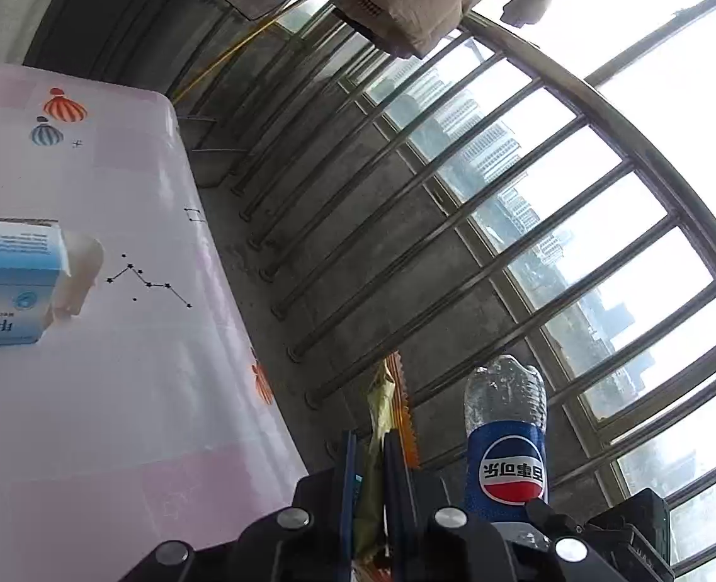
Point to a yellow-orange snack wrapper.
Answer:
(385,406)

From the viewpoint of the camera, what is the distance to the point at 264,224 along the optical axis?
4.417 ft

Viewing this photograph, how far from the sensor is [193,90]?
4.400ft

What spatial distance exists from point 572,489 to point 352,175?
1021mm

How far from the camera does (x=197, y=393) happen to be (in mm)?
266

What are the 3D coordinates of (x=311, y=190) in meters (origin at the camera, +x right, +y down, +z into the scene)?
(-0.151, -0.332, 1.235)

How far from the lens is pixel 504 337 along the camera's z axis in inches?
29.46

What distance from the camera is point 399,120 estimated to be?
106.1cm

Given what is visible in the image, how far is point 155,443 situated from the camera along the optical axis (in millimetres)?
215

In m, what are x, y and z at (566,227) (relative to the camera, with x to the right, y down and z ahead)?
(0.433, -0.146, 0.722)

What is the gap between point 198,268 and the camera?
0.350 metres

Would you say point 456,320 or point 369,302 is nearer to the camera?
point 456,320

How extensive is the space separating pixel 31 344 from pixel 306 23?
1641 mm

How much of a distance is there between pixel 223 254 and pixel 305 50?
37.21 inches

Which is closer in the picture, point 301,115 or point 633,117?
point 633,117

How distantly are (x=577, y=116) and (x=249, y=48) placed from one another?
127.2 centimetres

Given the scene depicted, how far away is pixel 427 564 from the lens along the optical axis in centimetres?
5.9

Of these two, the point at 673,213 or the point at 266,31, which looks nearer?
the point at 673,213
